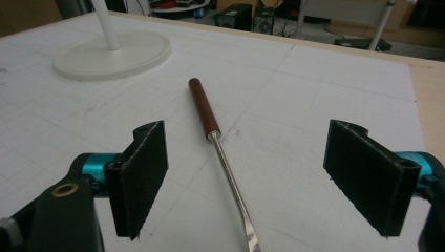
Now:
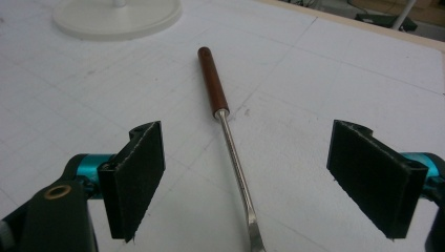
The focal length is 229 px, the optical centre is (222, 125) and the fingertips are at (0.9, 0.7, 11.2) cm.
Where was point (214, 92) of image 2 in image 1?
[206, 117]
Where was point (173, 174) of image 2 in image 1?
[172, 195]
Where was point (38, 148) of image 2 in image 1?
[42, 182]
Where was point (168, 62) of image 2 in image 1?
[161, 94]
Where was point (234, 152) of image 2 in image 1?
[228, 168]
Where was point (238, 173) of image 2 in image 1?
[233, 186]
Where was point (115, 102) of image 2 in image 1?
[114, 134]
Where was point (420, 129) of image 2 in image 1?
[398, 134]
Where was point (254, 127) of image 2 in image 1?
[245, 145]
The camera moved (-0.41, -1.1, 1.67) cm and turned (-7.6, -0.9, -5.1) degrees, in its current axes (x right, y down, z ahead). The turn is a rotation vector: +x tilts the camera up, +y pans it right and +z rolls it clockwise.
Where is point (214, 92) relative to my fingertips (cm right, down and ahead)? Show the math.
In image 1: (206, 117)
Lens distortion: small
Without the rotation = (206, 117) rotated by (7.6, 0.9, 5.1) degrees = (212, 85)
Parallax in y = 85 - 92 = -7 px, too small to triangulate
Estimated depth ~ 23.8 cm
Right of the camera = (x - centre x) * depth / focal length = (214 - 222) * 23.8 / 229 = -0.8 cm
Down from the camera = (y - centre y) * depth / focal length = (92 - 125) * 23.8 / 229 = -3.4 cm
From the fingertips = (right, down, depth) - fingertips = (-0.8, -3.4, 23.8) - (0.9, 0.7, 11.2) = (-1.7, -4.1, 12.6) cm
Between the fingers? no
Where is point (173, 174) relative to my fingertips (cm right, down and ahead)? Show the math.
In image 1: (172, 195)
Lens distortion: small
Without the rotation = (172, 195) rotated by (7.6, 0.9, 5.1) degrees = (173, 158)
Parallax in y = 158 - 174 = -16 px
Pixels from centre = 158 - 125 = 33 px
Depth = (focal length * move down - pixels from centre * move ahead) / parallax = (229 * (-1.1) - 33 * 1.67) / (-16) = (-251.9 - 55.11) / (-16) = -307.01 / (-16) = 19.2 cm
Right of the camera = (x - centre x) * depth / focal length = (173 - 222) * 19.2 / 229 = -4.1 cm
Down from the camera = (y - centre y) * depth / focal length = (174 - 125) * 19.2 / 229 = 4.1 cm
From the fingertips = (right, down, depth) - fingertips = (-4.1, 4.1, 19.2) - (0.9, 0.7, 11.2) = (-5.0, 3.4, 8.0) cm
Between the fingers? no
